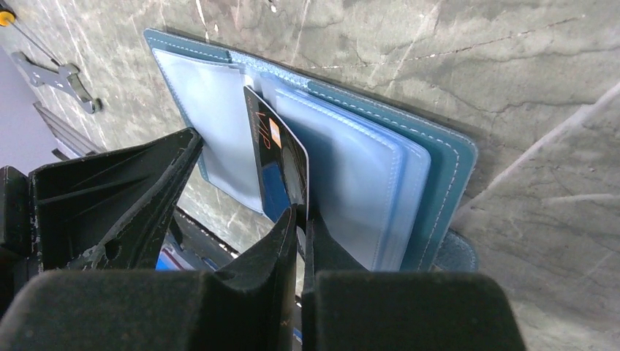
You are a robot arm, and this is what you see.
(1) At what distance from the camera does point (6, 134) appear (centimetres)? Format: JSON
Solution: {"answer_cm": 51.9}
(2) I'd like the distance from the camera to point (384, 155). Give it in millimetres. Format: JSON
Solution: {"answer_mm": 102}
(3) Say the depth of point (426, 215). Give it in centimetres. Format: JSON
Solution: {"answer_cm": 10.7}
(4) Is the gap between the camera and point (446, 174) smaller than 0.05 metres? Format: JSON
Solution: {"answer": false}
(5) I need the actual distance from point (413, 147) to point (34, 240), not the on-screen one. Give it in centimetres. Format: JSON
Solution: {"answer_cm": 15.5}
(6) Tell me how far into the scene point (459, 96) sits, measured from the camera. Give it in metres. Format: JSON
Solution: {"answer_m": 0.084}
